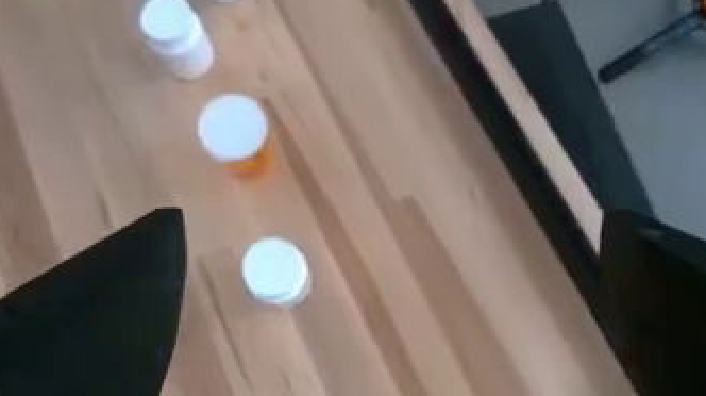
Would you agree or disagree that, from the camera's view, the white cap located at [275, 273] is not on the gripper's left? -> disagree
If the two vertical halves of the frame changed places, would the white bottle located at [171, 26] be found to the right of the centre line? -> yes
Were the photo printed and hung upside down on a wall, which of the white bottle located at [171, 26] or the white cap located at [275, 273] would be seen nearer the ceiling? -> the white cap
